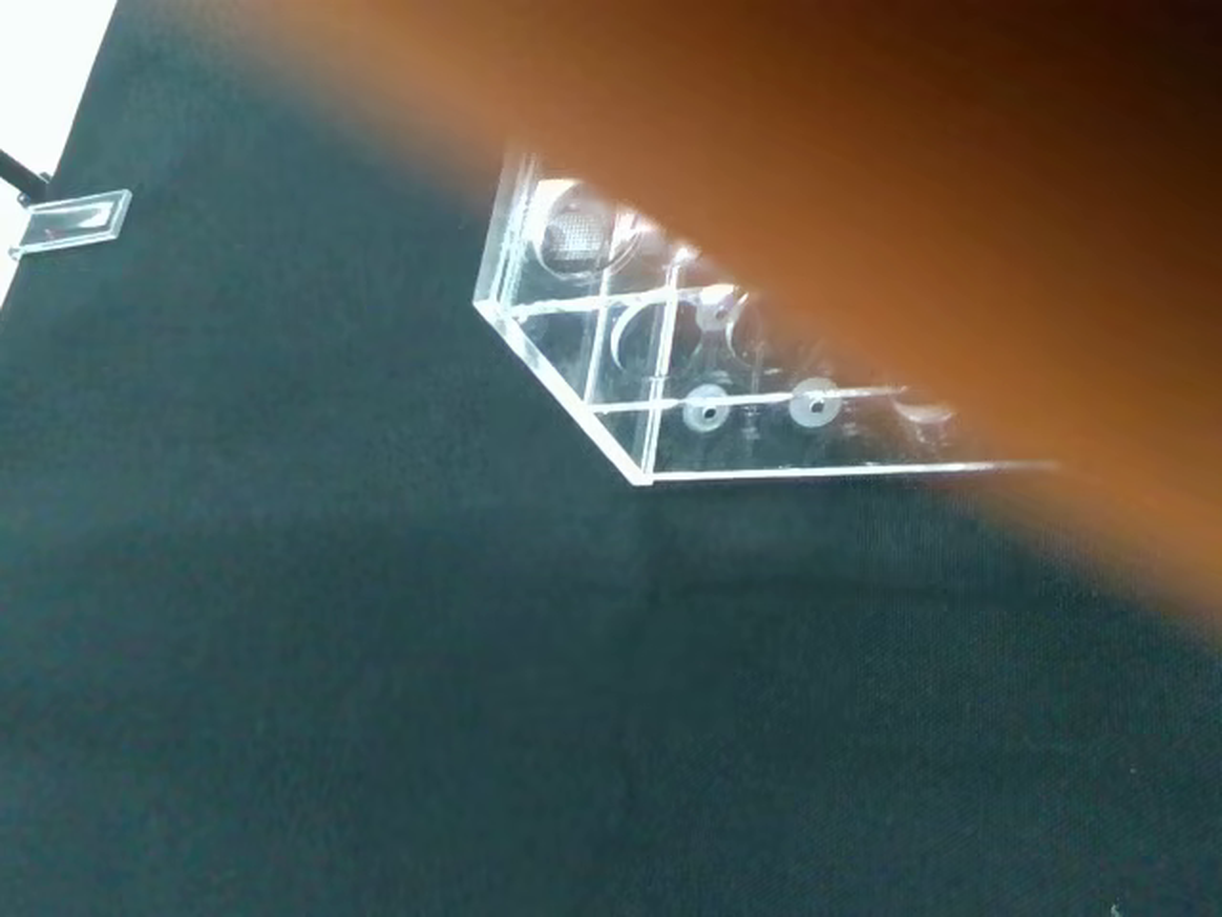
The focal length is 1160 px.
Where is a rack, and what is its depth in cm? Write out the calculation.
Location: (631, 381)
Opposite edges: (655, 483), (764, 311)
Size in pixels = sqrt((764 - 655)^2 + (483 - 311)^2) = 204 px
True size: about 4.7 cm
Distance from the camera = focal length * true size / size in pixels = 1160 * 4.7 / 204 = 26.7 cm
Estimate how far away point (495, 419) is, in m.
0.285
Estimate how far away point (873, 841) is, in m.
0.211
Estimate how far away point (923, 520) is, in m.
0.234
